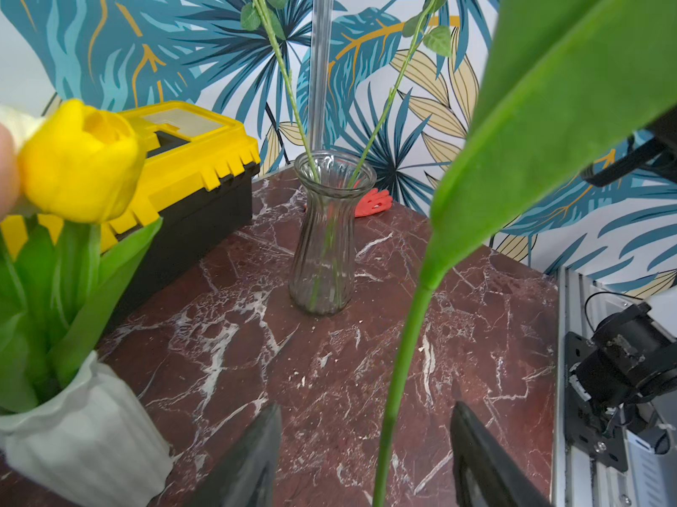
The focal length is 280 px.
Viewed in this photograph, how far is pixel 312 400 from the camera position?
0.36 meters

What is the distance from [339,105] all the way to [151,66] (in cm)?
44.5

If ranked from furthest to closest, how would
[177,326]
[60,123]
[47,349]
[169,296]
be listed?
[169,296] > [177,326] > [47,349] > [60,123]

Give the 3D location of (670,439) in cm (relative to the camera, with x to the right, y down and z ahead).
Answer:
(47.7, 25.0, 36.5)

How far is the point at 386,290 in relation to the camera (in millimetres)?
512

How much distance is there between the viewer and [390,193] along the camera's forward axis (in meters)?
0.82

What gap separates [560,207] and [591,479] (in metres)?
0.48

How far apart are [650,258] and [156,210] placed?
34.91 inches

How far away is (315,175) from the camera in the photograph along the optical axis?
34.8 cm

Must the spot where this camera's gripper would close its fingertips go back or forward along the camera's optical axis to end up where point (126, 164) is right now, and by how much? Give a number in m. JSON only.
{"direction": "forward", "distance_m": 0.029}

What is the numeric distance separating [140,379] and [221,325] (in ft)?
0.34

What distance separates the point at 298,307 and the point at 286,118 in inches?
20.81

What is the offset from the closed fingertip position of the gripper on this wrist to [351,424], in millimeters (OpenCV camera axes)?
(9, 144, 250)

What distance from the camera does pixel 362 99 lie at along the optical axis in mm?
747

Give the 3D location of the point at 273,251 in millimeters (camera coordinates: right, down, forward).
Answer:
(-120, -3, 549)

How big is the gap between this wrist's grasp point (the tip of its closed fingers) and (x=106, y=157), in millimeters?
132

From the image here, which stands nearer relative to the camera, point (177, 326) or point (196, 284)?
point (177, 326)

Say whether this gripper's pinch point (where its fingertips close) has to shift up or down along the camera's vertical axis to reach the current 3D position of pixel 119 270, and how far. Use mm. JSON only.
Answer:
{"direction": "up", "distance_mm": 42}

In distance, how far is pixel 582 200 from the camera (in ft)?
1.82

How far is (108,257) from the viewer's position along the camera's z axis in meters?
0.16

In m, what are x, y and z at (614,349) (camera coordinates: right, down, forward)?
(0.361, 0.117, 0.339)

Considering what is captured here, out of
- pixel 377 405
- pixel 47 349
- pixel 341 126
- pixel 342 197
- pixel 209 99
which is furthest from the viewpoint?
pixel 341 126

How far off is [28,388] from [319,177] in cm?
29.2

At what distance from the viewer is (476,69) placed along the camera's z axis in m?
0.57

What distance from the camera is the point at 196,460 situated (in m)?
0.31

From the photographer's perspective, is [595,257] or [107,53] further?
[595,257]

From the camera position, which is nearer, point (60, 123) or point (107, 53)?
point (60, 123)
